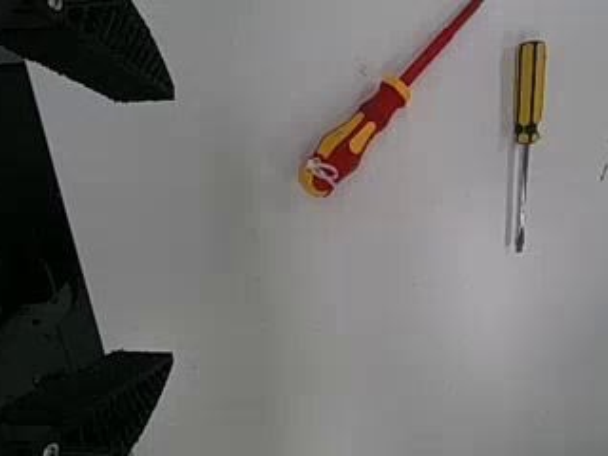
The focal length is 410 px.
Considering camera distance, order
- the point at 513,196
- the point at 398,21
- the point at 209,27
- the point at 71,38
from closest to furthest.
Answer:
the point at 71,38 → the point at 209,27 → the point at 398,21 → the point at 513,196

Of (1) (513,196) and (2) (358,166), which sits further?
(1) (513,196)

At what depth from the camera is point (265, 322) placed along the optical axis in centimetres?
34.0

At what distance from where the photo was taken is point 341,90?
296mm

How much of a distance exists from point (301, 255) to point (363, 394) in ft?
0.52

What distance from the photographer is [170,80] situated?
0.16 meters

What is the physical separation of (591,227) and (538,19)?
20.7 cm

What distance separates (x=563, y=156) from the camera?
35.6 cm

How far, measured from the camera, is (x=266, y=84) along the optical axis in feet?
0.93

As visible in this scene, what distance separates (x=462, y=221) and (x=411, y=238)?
5.0 centimetres

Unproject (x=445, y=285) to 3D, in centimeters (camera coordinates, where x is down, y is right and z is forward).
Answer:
(5.3, 13.0, 37.0)

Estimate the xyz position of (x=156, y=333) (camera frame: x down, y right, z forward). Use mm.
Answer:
(81, -112, 322)

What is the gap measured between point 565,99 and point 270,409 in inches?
14.69

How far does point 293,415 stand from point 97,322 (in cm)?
18.6

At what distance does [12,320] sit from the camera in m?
0.69

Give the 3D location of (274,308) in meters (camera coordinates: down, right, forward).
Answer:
(0.066, -0.023, 0.338)

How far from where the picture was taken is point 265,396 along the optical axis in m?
0.36

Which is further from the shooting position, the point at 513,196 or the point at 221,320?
the point at 513,196

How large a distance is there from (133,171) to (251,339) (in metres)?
0.16

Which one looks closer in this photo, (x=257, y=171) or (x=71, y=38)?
(x=71, y=38)

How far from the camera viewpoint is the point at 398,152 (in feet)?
1.05

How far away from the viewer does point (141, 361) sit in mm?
154

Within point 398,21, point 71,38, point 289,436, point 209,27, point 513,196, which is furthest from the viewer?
point 289,436
